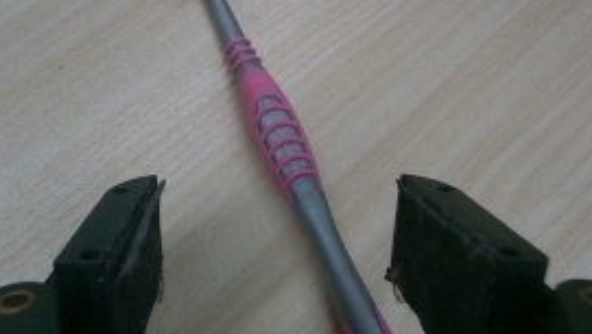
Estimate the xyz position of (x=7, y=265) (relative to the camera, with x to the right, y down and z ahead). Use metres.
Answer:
(-0.071, 0.024, 0.108)

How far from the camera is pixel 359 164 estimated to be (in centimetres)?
14.2

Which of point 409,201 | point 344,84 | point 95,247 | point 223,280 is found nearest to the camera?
point 95,247

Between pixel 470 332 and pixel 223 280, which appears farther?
pixel 223 280

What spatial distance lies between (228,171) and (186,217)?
0.02m

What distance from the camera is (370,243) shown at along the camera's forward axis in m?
0.14

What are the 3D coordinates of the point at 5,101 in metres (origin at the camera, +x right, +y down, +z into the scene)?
(-0.077, -0.018, 0.118)

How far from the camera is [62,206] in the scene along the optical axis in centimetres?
11.5

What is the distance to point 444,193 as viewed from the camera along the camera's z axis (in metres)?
0.09

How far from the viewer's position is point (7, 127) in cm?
11.6

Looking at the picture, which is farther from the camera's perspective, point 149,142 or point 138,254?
point 149,142

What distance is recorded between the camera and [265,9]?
14.6cm

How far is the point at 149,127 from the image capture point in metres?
0.13

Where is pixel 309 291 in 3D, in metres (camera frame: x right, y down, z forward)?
(0.003, 0.034, 0.128)

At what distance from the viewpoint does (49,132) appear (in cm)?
11.9

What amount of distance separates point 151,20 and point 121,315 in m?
0.10

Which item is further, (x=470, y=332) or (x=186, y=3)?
(x=186, y=3)

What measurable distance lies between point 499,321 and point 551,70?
126 millimetres

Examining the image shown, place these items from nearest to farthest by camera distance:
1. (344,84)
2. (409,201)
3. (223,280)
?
(409,201)
(223,280)
(344,84)

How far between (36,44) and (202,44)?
0.152 ft

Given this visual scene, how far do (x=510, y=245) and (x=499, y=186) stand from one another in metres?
0.09

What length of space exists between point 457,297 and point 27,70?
117mm

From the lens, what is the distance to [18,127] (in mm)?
117
